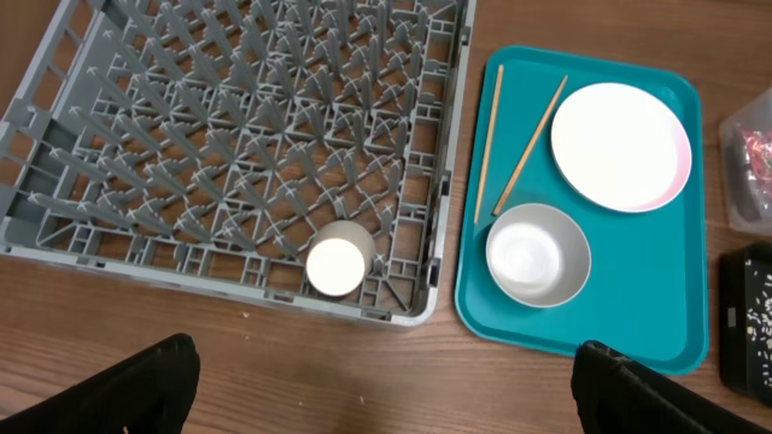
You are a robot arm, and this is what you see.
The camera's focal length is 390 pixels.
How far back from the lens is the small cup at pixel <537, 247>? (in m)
0.487
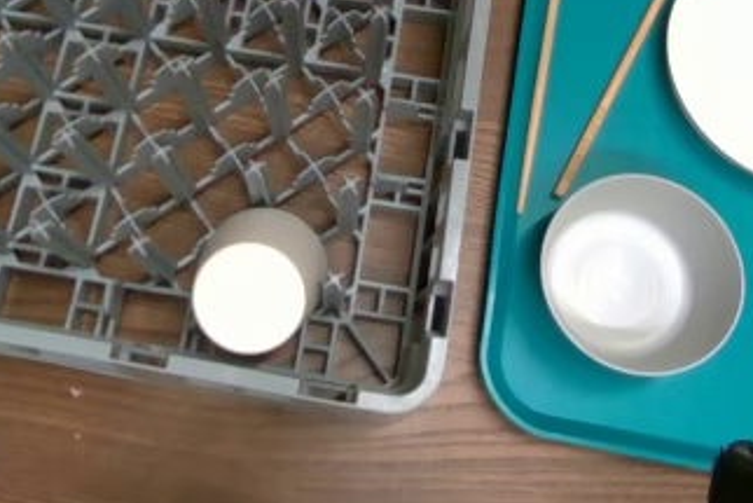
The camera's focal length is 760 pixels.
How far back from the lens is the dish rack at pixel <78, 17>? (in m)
0.514
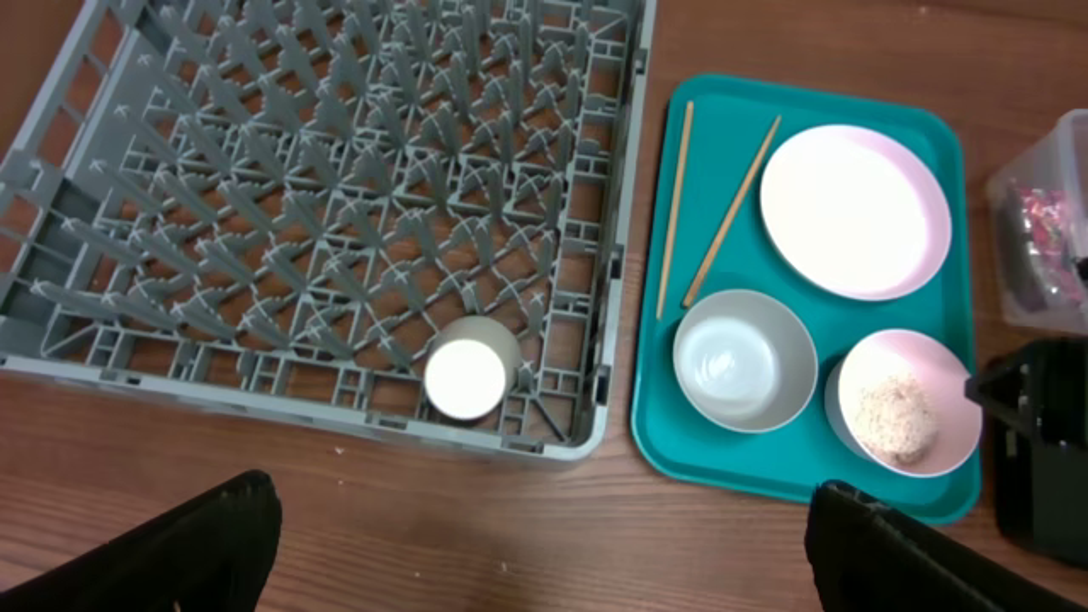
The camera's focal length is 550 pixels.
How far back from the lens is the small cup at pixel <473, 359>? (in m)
0.379
